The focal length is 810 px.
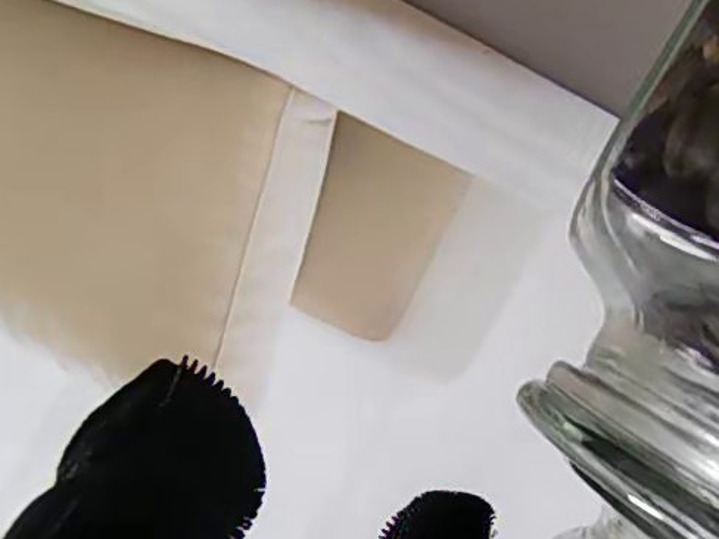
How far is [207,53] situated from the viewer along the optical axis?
527mm

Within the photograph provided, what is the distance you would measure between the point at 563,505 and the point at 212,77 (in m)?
0.327

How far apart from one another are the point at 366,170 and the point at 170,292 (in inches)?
5.28

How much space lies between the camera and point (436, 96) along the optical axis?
0.482m

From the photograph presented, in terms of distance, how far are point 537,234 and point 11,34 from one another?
356 millimetres

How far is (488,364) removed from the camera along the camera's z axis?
43.9 centimetres

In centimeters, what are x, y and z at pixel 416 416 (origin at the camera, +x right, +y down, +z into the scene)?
(3.2, 8.2, 44.1)

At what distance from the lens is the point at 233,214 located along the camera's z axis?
49.5 centimetres

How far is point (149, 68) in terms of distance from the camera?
1.747 ft

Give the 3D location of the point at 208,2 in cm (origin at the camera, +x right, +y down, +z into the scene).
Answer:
(-8.5, -15.3, 51.8)

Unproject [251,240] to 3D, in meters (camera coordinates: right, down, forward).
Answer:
(-0.060, -0.014, 0.488)

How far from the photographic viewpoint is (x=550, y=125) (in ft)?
1.526

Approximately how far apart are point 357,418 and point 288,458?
45 millimetres

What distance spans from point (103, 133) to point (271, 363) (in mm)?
178

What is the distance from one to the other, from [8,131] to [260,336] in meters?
0.209

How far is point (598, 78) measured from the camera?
42.6 cm

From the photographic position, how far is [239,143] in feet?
1.659

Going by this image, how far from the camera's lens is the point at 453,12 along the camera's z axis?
466 millimetres
